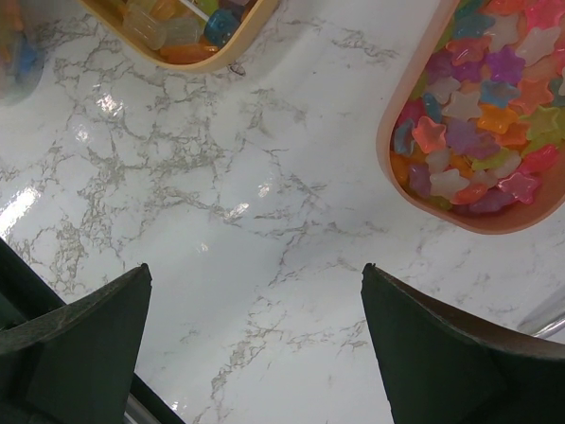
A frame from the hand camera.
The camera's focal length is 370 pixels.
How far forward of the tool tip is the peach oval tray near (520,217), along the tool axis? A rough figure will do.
6 cm or so.

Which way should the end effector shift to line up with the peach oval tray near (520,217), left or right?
The answer is right.

